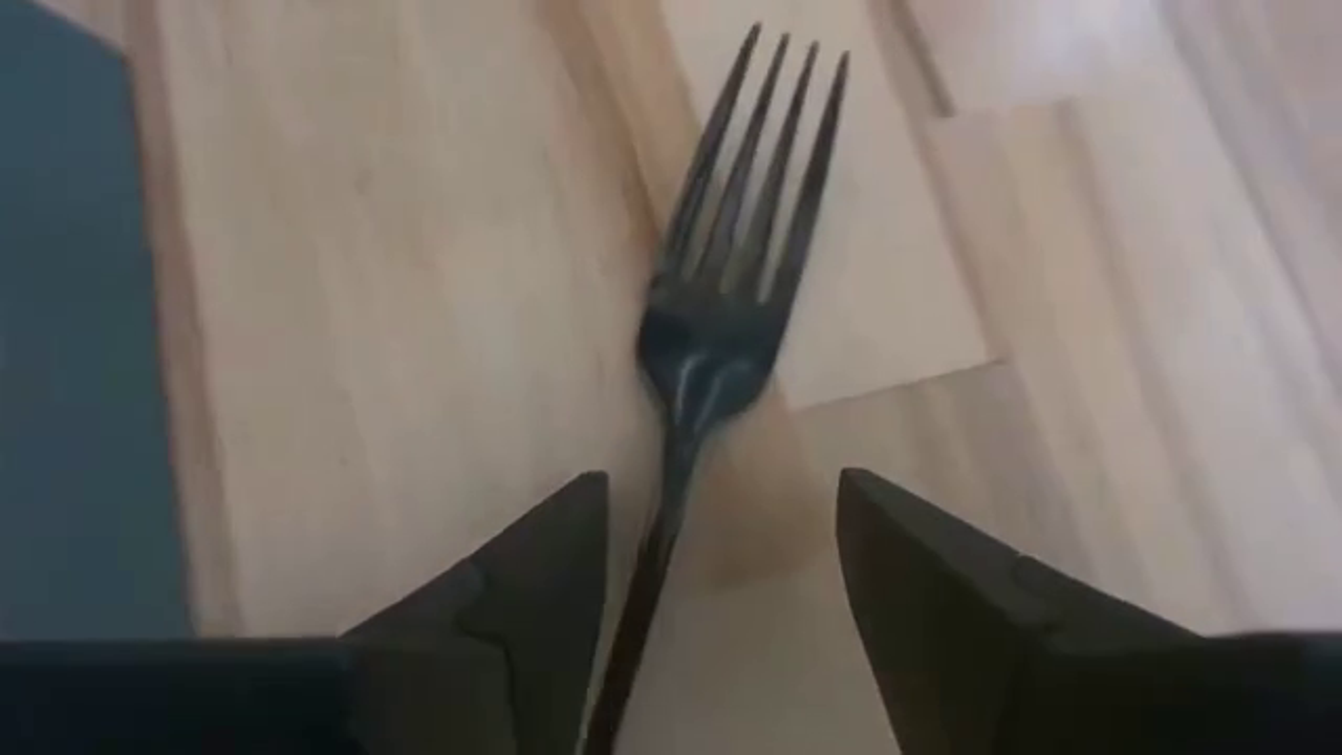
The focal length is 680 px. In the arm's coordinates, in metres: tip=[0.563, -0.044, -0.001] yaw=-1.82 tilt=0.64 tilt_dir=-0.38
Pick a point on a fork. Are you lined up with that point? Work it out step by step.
Fork: pixel (713, 359)
Going straight down, the gripper lands at: (733, 497)
Gap right in the picture ≈ -0.003 m
Gap up in the picture ≈ 0.021 m
Picture right, in the arm's axes = (cos(yaw), sin(yaw)) = (cos(-1.82), sin(-1.82)) = (-0.247, -0.969)
Picture up, in the arm's axes = (-sin(yaw), cos(yaw)) = (0.969, -0.247)
Move = gap right × picture right + gap up × picture up = -0.003 × (-0.247, -0.969) + 0.021 × (0.969, -0.247) = (0.021, -0.002) m
Target = tip + move = (0.563, -0.044) + (0.021, -0.002) = (0.584, -0.046) m
Distance to move = √(0.021² + (-0.002)²) = 0.021 m
Lined up (within 0.02 m)? 0.021 ≥ 0.02, so no
